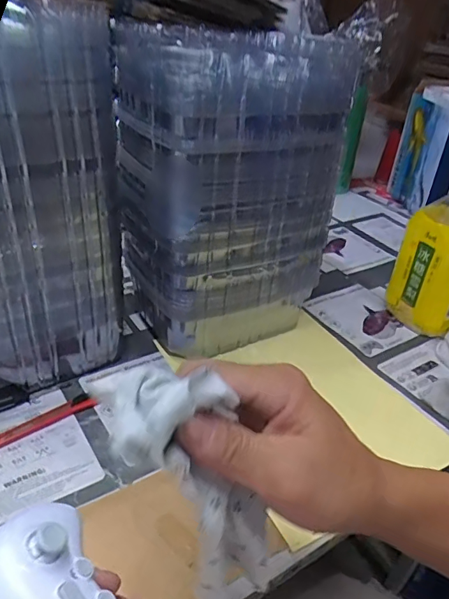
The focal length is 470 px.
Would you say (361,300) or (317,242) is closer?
(317,242)

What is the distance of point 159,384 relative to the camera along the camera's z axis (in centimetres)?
20.3

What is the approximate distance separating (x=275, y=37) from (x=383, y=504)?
0.48 m

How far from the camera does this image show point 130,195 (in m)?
0.48

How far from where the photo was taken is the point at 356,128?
2.977ft

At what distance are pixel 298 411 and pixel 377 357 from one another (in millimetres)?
360

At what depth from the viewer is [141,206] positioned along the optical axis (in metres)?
0.47

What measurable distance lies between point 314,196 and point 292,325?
0.17 m

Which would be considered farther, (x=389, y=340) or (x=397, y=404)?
(x=389, y=340)

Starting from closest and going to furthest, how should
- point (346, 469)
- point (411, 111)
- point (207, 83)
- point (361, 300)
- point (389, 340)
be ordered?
point (346, 469), point (207, 83), point (389, 340), point (361, 300), point (411, 111)

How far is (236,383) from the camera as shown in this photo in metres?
0.23

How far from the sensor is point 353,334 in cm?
59.3

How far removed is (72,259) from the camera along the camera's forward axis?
0.42 m

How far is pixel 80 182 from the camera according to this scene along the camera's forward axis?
1.289 ft

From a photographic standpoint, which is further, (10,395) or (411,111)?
(411,111)

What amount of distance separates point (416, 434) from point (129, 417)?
14.85 inches

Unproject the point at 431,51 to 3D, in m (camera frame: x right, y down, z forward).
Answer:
(0.450, -0.536, 1.038)

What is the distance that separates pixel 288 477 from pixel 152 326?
376mm

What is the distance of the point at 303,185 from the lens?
46.4cm

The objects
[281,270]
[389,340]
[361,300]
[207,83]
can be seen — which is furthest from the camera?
[361,300]

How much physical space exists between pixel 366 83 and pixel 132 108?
60.0 cm

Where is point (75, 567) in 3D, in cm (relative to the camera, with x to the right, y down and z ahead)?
(-7.7, 13.8, 23.5)

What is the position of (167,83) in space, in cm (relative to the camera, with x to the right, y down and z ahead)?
(-4.5, -17.0, 38.1)
